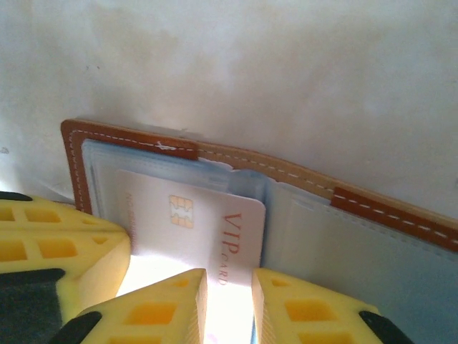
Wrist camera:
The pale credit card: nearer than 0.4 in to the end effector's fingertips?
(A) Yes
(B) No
B
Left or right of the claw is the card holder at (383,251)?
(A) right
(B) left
A
